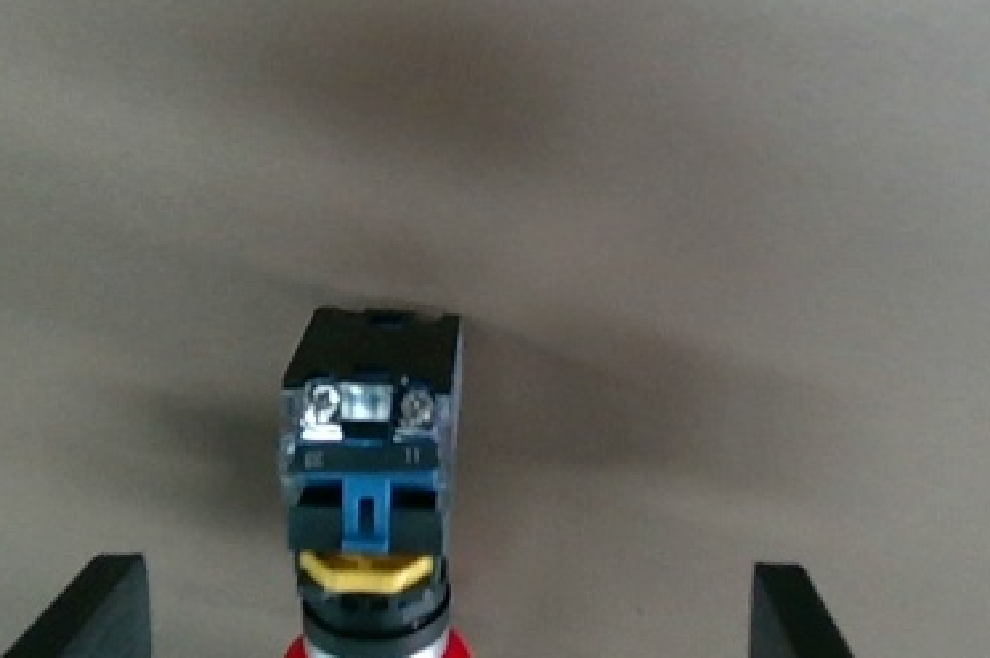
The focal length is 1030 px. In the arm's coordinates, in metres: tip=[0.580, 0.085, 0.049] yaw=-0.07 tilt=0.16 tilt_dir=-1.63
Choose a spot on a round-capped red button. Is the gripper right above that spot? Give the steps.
Round-capped red button: at (372, 550)
Where the gripper would land: (469, 462)
Error right in the image ~ -0.016 m
Error up in the image ~ -0.004 m
Image right, in the arm's axes = (cos(yaw), sin(yaw)) = (cos(-0.07), sin(-0.07)) = (0.998, -0.070)
Image up, in the arm's axes = (-sin(yaw), cos(yaw)) = (0.070, 0.998)
Move = error right * image right + error up * image up = -0.016 * (0.998, -0.070) + (-0.004) * (0.070, 0.998) = (-0.016, -0.003) m
New position = tip + move = (0.580, 0.085) + (-0.016, -0.003) = (0.564, 0.082) m
Distance to move = sqrt((-0.016)**2 + (-0.003)**2) = 0.016 m
Lined up (within 0.02 m)? 0.016 < 0.02, so yes
